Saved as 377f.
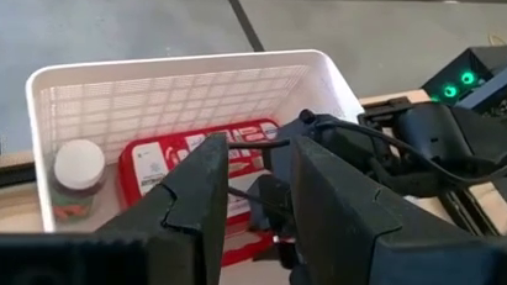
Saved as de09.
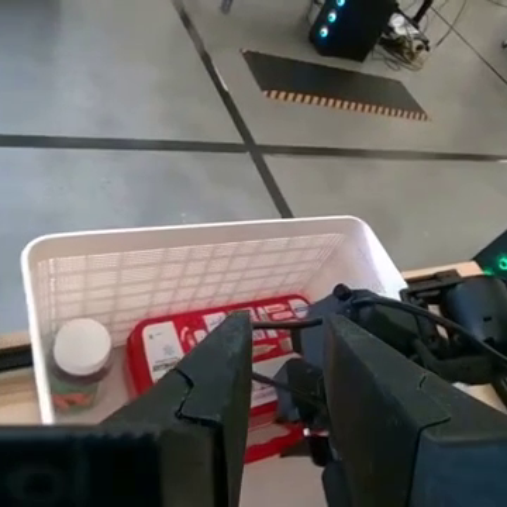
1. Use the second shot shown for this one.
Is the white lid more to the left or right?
Left.
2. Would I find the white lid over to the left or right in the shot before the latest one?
Left.
